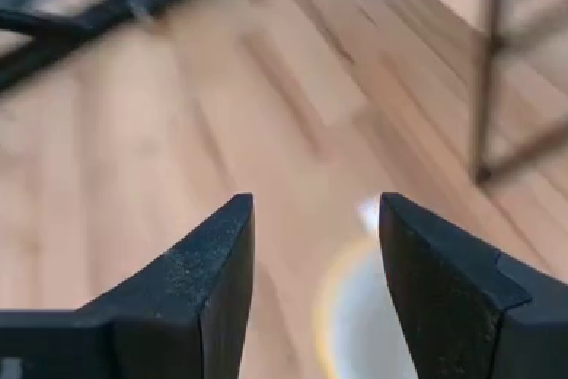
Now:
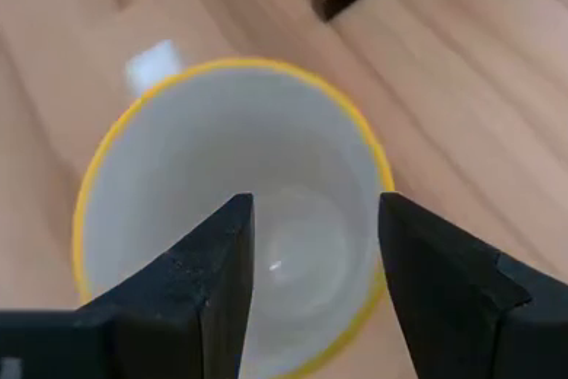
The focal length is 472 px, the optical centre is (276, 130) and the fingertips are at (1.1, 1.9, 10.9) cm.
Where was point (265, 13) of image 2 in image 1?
[432, 178]
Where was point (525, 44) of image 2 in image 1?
out of view
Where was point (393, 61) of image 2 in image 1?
[540, 230]
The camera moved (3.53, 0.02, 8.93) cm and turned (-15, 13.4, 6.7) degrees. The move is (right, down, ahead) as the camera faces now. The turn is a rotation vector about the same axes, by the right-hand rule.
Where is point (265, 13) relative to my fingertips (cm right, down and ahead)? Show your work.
In image 1: (432, 178)
Lens distortion: small
With the camera's turn undone = (432, 178) rotated by (15, -13.4, -6.7) degrees = (314, 42)
Shift in x = 314 - 265 = 49 px
Pixels from centre = 314 - 276 = 38 px
Depth = (focal length · move right - pixels from centre · move ahead) / shift = (472 · 3.53 - 38 · 8.93) / 49 = (1666.16 - 339.34) / 49 = 1326.82 / 49 = 27.1 cm
Right of the camera = (x - centre x) · depth / focal length = (265 - 276) · 27.1 / 472 = -0.6 cm
Down from the camera = (y - centre y) · depth / focal length = (13 - 130) · 27.1 / 472 = -6.7 cm
Offset = (right, down, depth) - fingertips = (-0.6, -6.7, 27.1) - (1.1, 1.9, 10.9) = (-1.7, -8.6, 16.2) cm
Between the fingers? no
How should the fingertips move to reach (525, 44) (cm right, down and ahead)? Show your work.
In image 1: out of view, so can't triangulate
Depth ≈ 23.3 cm
Right of the camera = (x - centre x) · depth / focal length = (525 - 276) · 23.3 / 472 = 12.3 cm
Down from the camera = (y - centre y) · depth / focal length = (44 - 130) · 23.3 / 472 = -4.2 cm
Offset = (right, down, depth) - fingertips = (12.3, -4.2, 23.3) - (1.1, 1.9, 10.9) = (11.2, -6.1, 12.4) cm
Between the fingers? no
